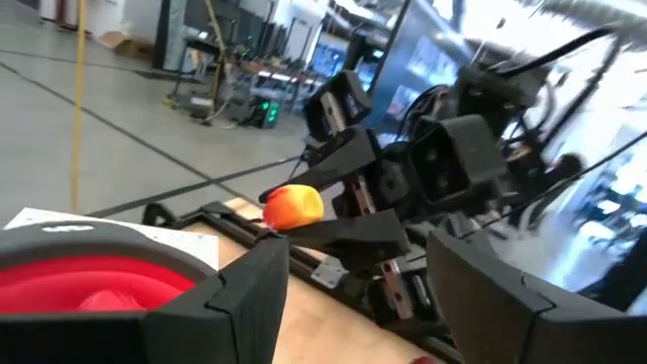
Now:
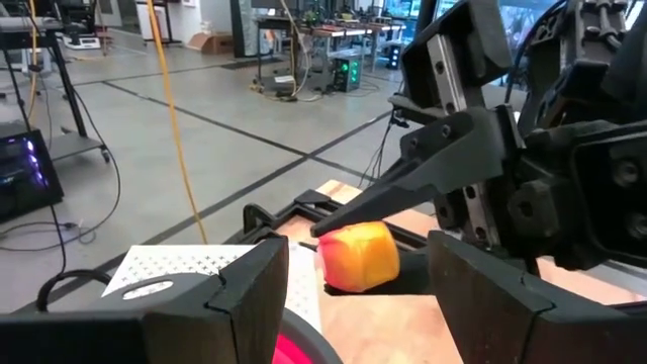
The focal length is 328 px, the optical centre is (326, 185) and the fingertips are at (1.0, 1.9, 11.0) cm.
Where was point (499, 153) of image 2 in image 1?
[370, 151]
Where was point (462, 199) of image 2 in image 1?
[352, 192]
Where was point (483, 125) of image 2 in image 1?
[360, 134]
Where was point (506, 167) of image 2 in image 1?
[375, 159]
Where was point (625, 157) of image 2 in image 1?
[430, 146]
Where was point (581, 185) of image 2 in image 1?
[413, 164]
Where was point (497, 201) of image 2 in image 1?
[373, 186]
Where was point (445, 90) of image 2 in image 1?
[334, 124]
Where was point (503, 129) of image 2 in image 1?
[371, 140]
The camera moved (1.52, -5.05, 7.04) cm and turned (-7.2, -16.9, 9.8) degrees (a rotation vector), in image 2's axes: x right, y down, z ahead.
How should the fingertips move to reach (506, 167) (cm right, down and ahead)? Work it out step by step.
Same point in image 1: (375, 159)
Lens distortion: small
With the camera's turn undone = (375, 159) rotated by (7.2, 16.9, -9.8) degrees = (474, 94)
Parallax in y = 94 - 167 = -73 px
Pixels from centre = 94 - 185 = -91 px
Depth = (focal length * move down - pixels from centre * move ahead) / parallax = (328 * (-5.05) - (-91) * 7.04) / (-73) = (-1656.4 - (-640.64)) / (-73) = -1015.76 / (-73) = 13.9 cm
Right of the camera = (x - centre x) * depth / focal length = (506 - 326) * 13.9 / 328 = 7.6 cm
Down from the camera = (y - centre y) * depth / focal length = (167 - 185) * 13.9 / 328 = -0.8 cm
From the fingertips = (right, down, depth) - fingertips = (7.6, -0.8, 13.9) - (1.0, 1.9, 11.0) = (6.6, -2.7, 2.9) cm
Is that point where the fingertips would close? no
